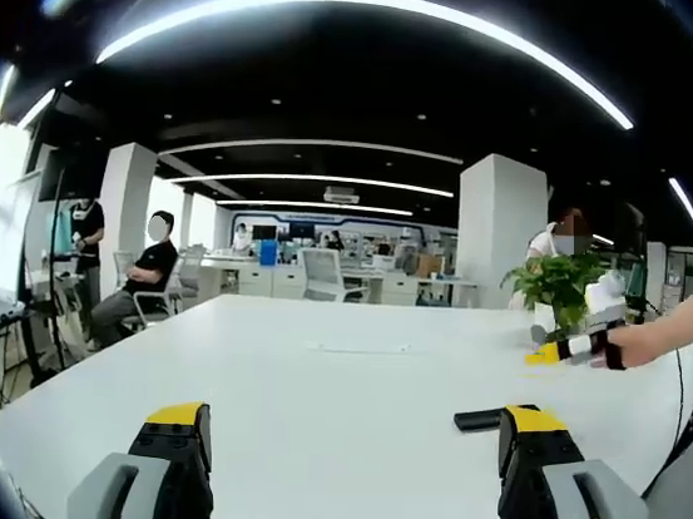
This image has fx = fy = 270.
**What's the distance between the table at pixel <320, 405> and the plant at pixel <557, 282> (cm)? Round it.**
70

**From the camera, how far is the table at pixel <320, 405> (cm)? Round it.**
35

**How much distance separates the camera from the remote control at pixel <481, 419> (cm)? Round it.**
29

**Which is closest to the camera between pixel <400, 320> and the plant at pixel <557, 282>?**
plant at pixel <557, 282>

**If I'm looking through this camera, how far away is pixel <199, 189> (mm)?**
4862

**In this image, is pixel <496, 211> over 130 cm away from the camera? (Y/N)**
Y.

